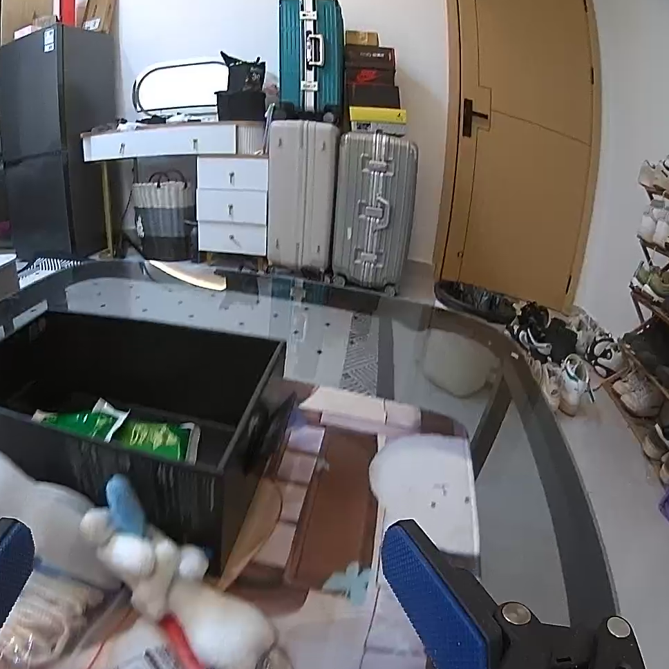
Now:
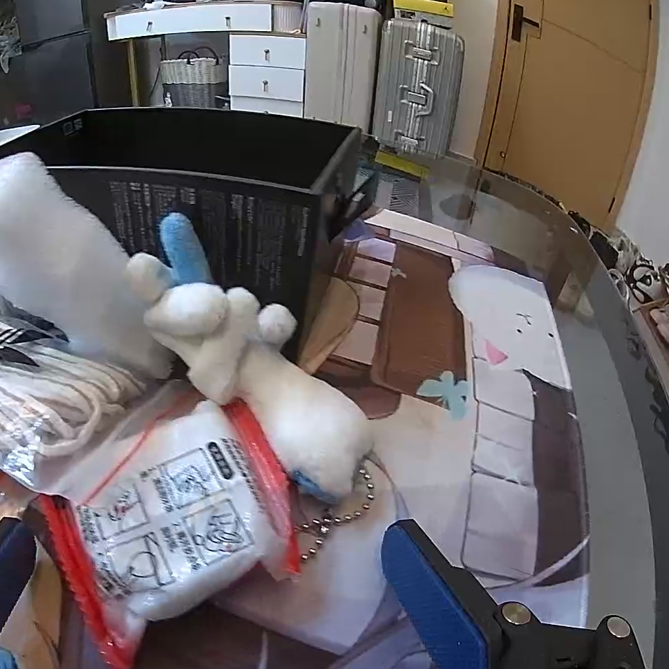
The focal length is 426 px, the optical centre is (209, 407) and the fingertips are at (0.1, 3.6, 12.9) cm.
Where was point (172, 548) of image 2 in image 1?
out of view
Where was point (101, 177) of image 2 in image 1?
[58, 437]
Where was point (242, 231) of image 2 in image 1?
[166, 491]
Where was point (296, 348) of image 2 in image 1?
[219, 564]
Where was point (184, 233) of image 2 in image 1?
[123, 493]
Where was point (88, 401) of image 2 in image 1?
[60, 624]
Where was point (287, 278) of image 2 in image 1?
[203, 524]
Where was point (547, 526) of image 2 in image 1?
out of view
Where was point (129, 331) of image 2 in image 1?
[87, 563]
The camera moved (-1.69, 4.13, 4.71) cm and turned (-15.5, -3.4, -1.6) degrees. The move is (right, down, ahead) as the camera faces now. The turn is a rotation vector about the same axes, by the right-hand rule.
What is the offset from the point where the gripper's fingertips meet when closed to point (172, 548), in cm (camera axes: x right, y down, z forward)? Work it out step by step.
In image 1: out of view, so can't triangulate
Depth ≈ 9.3 cm
Right of the camera ≈ -0.9 cm
Down from the camera ≈ 3.2 cm
Offset = (right, down, depth) − fingertips = (-0.9, 3.2, 9.3) − (0.1, 3.6, 12.9) = (-1.0, -0.4, -3.6) cm
Is that point where the fingertips would close? maybe
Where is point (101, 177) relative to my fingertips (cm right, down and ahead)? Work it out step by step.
In image 1: (58, 437)
Lens distortion: too large to triangulate
Depth ≈ 12.6 cm
Right of the camera ≈ -3.7 cm
Down from the camera ≈ -7.8 cm
Offset = (right, down, depth) − fingertips = (-3.7, -7.8, 12.6) − (0.1, 3.6, 12.9) = (-3.8, -11.4, -0.3) cm
Is that point where the fingertips would close? no
